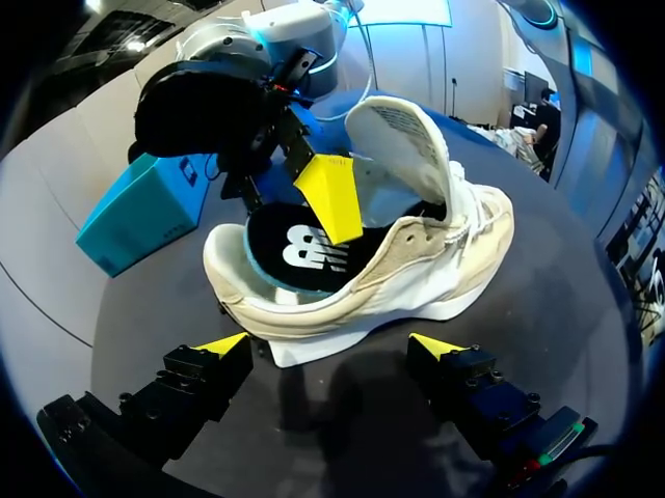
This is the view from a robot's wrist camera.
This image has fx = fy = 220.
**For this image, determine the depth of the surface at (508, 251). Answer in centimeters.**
19.5 centimeters.

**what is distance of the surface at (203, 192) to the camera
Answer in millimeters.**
394 millimeters.

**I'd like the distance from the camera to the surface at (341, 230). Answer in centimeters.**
10.4 centimeters.

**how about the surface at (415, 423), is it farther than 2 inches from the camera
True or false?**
True.

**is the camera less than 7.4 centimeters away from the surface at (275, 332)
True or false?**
False.

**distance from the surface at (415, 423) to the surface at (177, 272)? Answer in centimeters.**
35.6 centimeters.

